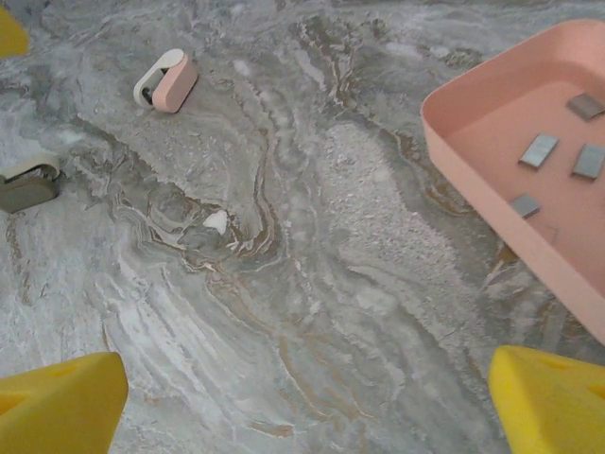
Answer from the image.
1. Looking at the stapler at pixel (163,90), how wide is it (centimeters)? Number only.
4.4
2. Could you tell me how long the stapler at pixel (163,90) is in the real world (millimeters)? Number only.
65
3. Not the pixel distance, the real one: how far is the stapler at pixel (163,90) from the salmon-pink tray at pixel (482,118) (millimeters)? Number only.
277
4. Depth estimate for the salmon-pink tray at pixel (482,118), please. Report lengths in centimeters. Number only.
26.4
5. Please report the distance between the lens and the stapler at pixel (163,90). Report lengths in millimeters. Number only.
344
